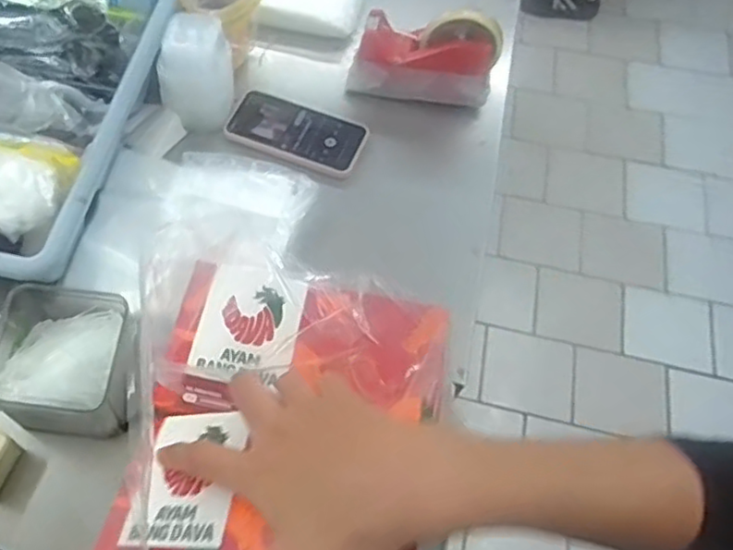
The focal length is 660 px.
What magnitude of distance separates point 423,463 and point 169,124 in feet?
2.06

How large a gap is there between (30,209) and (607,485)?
1.757 ft

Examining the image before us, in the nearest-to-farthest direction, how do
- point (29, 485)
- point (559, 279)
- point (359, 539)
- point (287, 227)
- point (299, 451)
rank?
point (359, 539)
point (299, 451)
point (29, 485)
point (287, 227)
point (559, 279)

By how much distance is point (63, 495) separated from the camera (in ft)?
2.20

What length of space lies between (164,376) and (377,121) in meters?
0.57

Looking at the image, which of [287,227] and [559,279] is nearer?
[287,227]

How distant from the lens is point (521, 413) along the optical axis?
5.176 feet

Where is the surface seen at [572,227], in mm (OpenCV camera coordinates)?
(511, -119, 1861)

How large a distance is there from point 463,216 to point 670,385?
0.62 meters

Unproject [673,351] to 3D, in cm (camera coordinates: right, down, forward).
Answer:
(72.4, 19.0, 179.9)

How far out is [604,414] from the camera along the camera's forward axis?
65.67 inches

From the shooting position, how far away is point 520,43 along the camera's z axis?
7.522 ft

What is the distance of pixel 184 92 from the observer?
0.77 meters

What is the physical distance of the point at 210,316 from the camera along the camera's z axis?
0.43 m

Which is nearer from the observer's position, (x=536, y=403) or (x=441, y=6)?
(x=441, y=6)

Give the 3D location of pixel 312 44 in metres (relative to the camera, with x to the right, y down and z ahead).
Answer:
(-0.079, -0.316, 0.926)

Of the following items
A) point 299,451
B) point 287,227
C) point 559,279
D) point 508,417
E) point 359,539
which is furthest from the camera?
point 559,279

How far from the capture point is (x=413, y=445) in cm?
28.1

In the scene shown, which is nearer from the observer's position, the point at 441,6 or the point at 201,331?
the point at 201,331

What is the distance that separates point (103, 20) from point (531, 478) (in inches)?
28.79

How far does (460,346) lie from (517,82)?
1018mm

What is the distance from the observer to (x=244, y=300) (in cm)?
44.1

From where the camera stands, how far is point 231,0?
2.821 feet
